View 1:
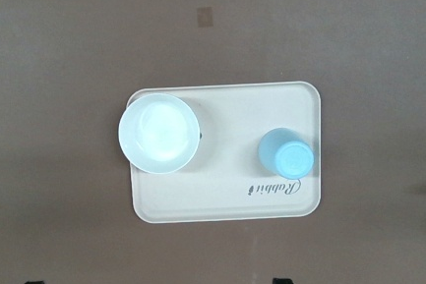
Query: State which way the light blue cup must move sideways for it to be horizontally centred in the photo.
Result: Left
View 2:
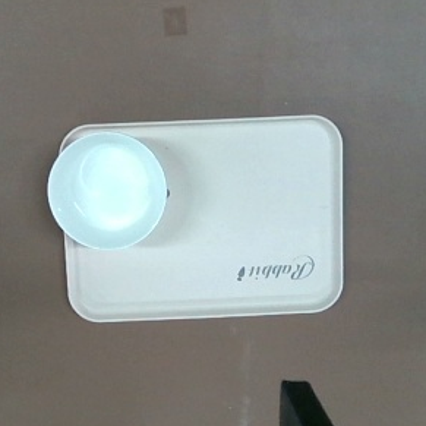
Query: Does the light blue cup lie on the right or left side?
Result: Left
